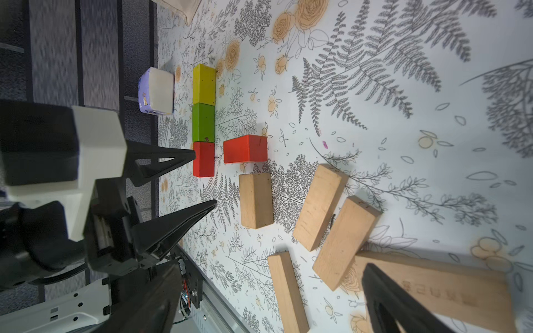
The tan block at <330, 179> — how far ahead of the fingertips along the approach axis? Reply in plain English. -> Moving straight along its axis, the tool tip reaches the level of the tan block at <330, 179> after 0.075 m.
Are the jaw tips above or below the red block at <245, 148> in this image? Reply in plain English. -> The jaw tips appear below the red block at <245, 148> in the image.
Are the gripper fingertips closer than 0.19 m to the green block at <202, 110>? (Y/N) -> N
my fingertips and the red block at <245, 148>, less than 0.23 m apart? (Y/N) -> Y
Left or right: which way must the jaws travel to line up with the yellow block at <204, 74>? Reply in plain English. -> Measured against the claw, the yellow block at <204, 74> lies left.
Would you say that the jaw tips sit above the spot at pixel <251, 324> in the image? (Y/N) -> Y.
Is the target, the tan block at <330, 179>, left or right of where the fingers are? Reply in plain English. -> To bring the tool in line with the tan block at <330, 179>, nudge it right.
